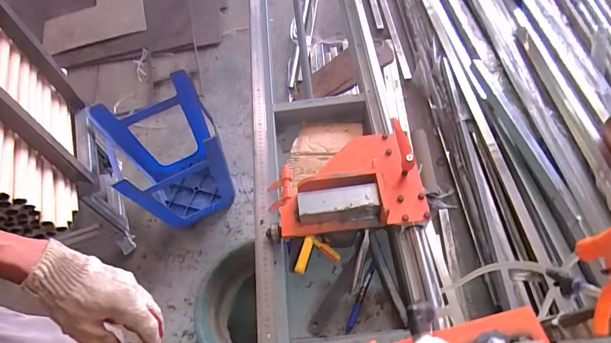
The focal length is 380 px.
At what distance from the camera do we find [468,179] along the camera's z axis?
136.9cm

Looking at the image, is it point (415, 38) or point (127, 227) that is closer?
point (127, 227)

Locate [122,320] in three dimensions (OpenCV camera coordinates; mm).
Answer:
(-201, 164, 422)

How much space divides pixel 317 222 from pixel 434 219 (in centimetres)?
81.3

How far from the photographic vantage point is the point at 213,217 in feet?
4.69

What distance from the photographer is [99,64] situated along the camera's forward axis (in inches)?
68.24

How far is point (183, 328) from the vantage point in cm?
121.7

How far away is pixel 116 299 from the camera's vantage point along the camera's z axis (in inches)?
16.41

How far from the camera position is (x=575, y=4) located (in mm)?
1559

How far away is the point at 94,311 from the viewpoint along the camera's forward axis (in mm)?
406

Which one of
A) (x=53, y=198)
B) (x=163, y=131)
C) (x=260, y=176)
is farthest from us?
(x=163, y=131)

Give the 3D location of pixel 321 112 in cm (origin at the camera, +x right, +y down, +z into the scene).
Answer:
(3.5, -13.4, 86.4)

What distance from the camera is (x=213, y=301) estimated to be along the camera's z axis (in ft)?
4.06

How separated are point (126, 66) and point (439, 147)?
1.39 metres

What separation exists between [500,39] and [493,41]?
30 mm

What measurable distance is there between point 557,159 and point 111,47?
186.7 centimetres

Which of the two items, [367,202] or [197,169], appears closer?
[367,202]

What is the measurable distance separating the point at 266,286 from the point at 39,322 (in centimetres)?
37.1

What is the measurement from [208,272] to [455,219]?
87.5 centimetres

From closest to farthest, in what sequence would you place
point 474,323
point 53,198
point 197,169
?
1. point 474,323
2. point 53,198
3. point 197,169

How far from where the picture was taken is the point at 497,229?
4.239ft

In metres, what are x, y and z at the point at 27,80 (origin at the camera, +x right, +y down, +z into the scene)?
(-0.754, -0.247, 1.038)

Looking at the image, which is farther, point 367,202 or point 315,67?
point 315,67
